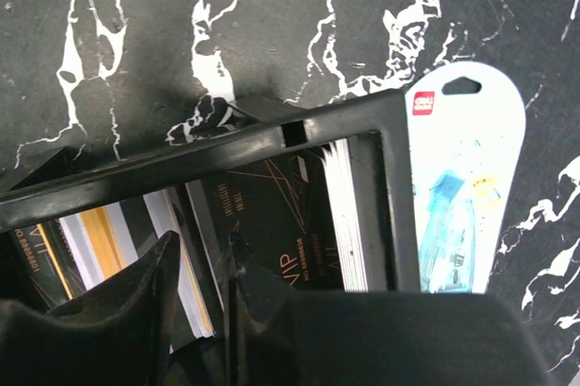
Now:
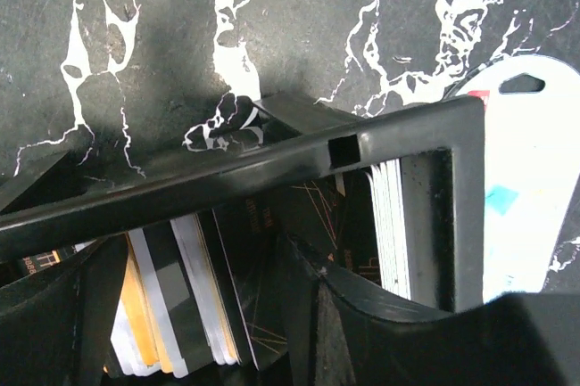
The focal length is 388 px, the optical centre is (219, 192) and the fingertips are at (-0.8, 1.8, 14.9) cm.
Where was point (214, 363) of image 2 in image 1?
[194, 338]
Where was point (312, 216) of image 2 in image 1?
[280, 200]
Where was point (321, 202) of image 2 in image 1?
[289, 191]
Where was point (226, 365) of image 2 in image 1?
[203, 338]
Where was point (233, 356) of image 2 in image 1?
[208, 329]
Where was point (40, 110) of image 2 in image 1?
[38, 112]
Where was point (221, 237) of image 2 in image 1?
[197, 218]
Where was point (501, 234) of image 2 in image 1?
[451, 217]
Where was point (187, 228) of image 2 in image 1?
[164, 212]
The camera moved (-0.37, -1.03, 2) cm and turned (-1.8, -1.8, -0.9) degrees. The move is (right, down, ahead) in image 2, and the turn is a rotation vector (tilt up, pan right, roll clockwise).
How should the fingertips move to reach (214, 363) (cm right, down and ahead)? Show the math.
In image 1: (194, 338)
Lens distortion: small
Corrected for the turn = (194, 338) rotated by (1.8, 1.8, 0.9) degrees = (204, 324)
Shift in y = 324 - 363 = -39 px
Pixels from centre = 324 - 192 = 132 px
Depth = (focal length * move down - pixels from centre * move ahead) / shift = (388 * (-1.03) - 132 * 2) / (-39) = (-399.64 - 264) / (-39) = -663.64 / (-39) = 17.0 cm
Right of the camera = (x - centre x) * depth / focal length = (214 - 219) * 17.0 / 388 = -0.2 cm
Down from the camera = (y - centre y) * depth / focal length = (363 - 192) * 17.0 / 388 = 7.5 cm
From the fingertips = (right, down, depth) - fingertips = (-0.2, 7.5, 17.0) - (-0.8, 1.8, 14.9) = (0.6, 5.7, 2.1) cm
Between the fingers? no
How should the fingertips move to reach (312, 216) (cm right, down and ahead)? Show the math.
In image 1: (280, 200)
Lens distortion: small
Corrected for the turn = (280, 200) rotated by (1.8, 1.8, 0.9) degrees = (293, 189)
Shift in y = 189 - 216 = -27 px
Pixels from centre = 189 - 192 = -3 px
Depth = (focal length * move down - pixels from centre * move ahead) / shift = (388 * (-1.03) - (-3) * 2) / (-27) = (-399.64 - (-6)) / (-27) = -393.64 / (-27) = 14.6 cm
Right of the camera = (x - centre x) * depth / focal length = (312 - 219) * 14.6 / 388 = 3.5 cm
Down from the camera = (y - centre y) * depth / focal length = (216 - 192) * 14.6 / 388 = 0.9 cm
From the fingertips = (right, down, depth) - fingertips = (3.5, 0.9, 14.6) - (-0.8, 1.8, 14.9) = (4.3, -0.9, -0.3) cm
Between the fingers? maybe
